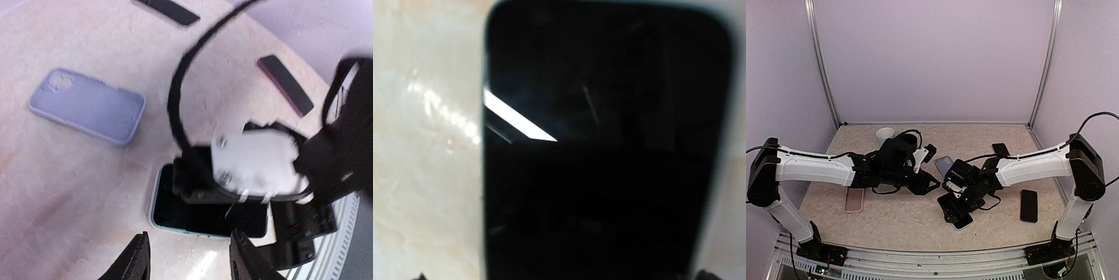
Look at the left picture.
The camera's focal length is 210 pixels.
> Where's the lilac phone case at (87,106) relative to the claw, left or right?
For alignment with the lilac phone case at (87,106), the direction of travel is left.
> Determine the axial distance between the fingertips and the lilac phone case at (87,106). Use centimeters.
The approach-axis offset between the TCP and the lilac phone case at (87,106) is 17.3 centimeters.
